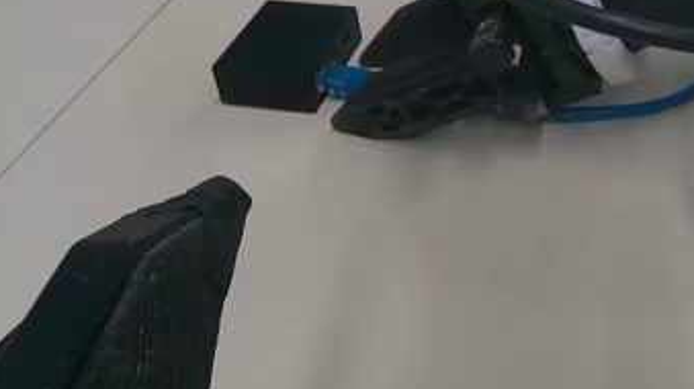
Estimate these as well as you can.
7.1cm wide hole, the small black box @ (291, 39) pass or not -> Yes.
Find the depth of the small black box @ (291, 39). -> Around 35.2cm.
